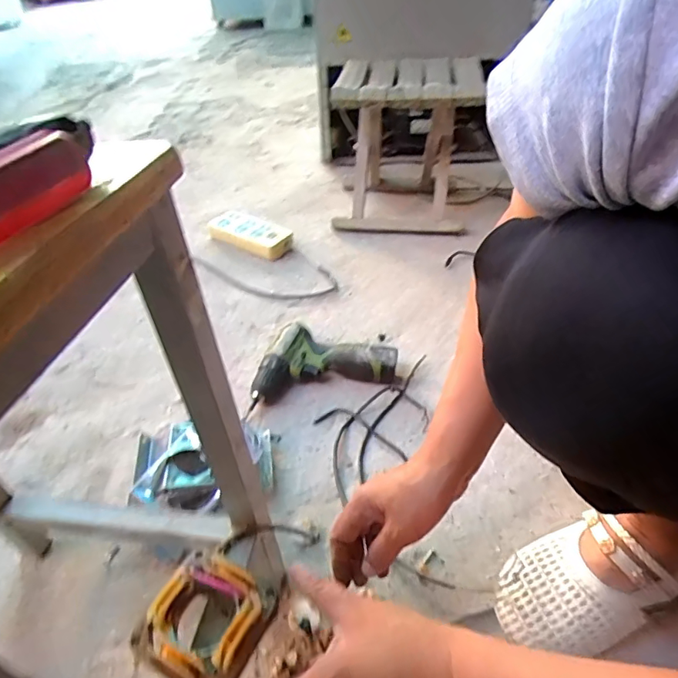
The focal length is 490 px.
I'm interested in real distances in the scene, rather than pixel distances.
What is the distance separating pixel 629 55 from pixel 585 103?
0.064 ft

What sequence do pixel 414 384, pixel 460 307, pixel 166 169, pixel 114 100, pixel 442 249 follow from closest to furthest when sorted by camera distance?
pixel 166 169
pixel 414 384
pixel 460 307
pixel 442 249
pixel 114 100

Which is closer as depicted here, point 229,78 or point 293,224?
point 293,224

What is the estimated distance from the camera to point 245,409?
71.3cm

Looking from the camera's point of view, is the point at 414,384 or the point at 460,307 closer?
the point at 414,384

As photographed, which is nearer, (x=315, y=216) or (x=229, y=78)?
(x=315, y=216)

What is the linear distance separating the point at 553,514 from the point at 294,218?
821mm

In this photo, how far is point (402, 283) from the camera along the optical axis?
0.93 metres

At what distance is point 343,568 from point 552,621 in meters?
0.19

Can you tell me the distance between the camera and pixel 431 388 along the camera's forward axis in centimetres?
72.3

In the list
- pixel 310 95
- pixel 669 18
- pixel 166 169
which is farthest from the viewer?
pixel 310 95

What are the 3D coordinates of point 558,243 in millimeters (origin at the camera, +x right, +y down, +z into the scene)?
(101, -44, 222)

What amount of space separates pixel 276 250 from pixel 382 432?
1.627 ft

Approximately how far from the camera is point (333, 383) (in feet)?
2.40

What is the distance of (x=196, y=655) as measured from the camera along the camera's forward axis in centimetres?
32.3

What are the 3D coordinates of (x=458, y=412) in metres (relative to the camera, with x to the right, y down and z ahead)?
(0.096, 0.059, 0.388)

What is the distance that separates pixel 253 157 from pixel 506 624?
130.9 cm

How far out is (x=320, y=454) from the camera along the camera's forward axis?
639 millimetres

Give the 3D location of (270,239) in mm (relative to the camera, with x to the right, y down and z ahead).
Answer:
(-143, -205, 1005)

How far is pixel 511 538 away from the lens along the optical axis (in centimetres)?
54.0

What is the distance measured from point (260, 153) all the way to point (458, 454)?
4.166ft

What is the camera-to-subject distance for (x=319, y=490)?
1.961ft

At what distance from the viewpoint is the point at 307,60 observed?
226.9cm
